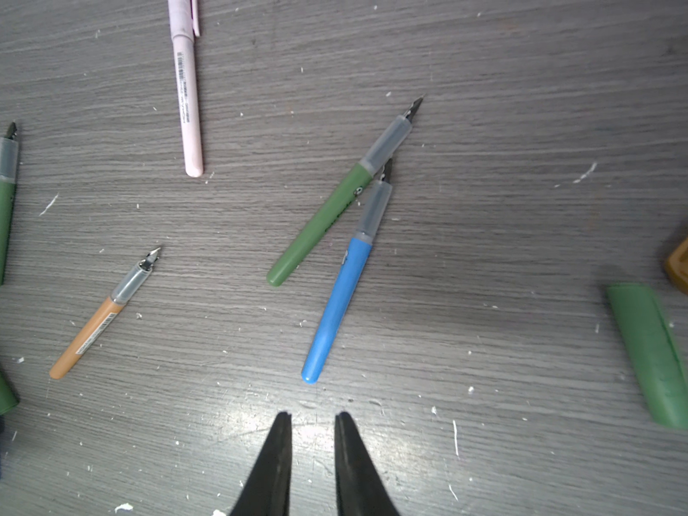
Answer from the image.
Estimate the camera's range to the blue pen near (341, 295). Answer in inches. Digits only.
6.2
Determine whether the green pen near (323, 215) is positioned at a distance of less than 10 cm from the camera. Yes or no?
No.
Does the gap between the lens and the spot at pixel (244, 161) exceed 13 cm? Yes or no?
Yes.
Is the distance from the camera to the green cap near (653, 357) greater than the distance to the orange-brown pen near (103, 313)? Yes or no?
No.
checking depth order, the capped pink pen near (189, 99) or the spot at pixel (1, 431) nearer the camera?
capped pink pen near (189, 99)
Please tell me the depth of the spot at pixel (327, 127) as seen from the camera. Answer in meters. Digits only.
0.168
